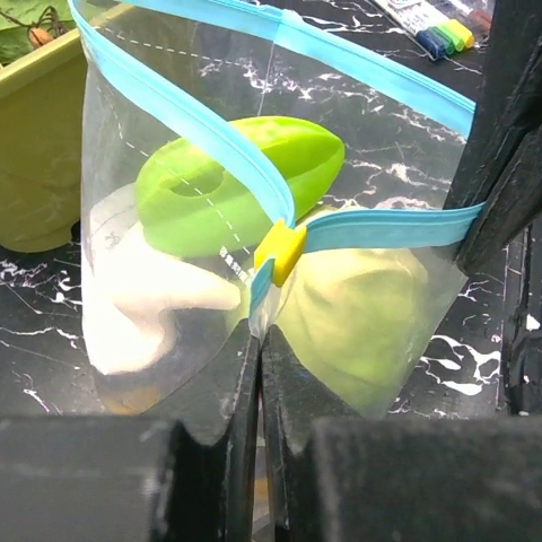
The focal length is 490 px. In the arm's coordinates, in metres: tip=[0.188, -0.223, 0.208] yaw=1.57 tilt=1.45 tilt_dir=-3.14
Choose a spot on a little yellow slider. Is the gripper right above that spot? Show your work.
Little yellow slider: at (280, 250)
Going straight down, the gripper lands at: (260, 337)
Offset right in the image ~ 0.006 m
Offset up in the image ~ 0.004 m
Image right, in the arm's axes = (cos(yaw), sin(yaw)) = (cos(1.57), sin(1.57)) = (0.001, 1.000)
Image up, in the arm's axes = (-sin(yaw), cos(yaw)) = (-1.000, 0.001)
Move = offset right * image right + offset up * image up = 0.006 * (0.001, 1.000) + 0.004 * (-1.000, 0.001) = (-0.004, 0.006) m
Goal = tip + move = (0.188, -0.223) + (-0.004, 0.006) = (0.184, -0.217) m
Length of the move = sqrt((-0.004)**2 + 0.006**2) = 0.007 m
Lined up (within 0.02 m)? 0.007 < 0.02, so yes
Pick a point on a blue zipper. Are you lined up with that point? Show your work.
Blue zipper: at (192, 119)
Going straight down, the gripper lands at: (260, 337)
Offset right in the image ~ -0.020 m
Offset up in the image ~ 0.052 m
Image right, in the arm's axes = (cos(yaw), sin(yaw)) = (cos(1.57), sin(1.57)) = (0.001, 1.000)
Image up, in the arm's axes = (-sin(yaw), cos(yaw)) = (-1.000, 0.001)
Move = offset right * image right + offset up * image up = -0.020 * (0.001, 1.000) + 0.052 * (-1.000, 0.001) = (-0.052, -0.020) m
Goal = tip + move = (0.188, -0.223) + (-0.052, -0.020) = (0.136, -0.243) m
Length of the move = sqrt((-0.052)**2 + (-0.020)**2) = 0.056 m
Lined up (within 0.02 m)? 0.056 >= 0.02, so no
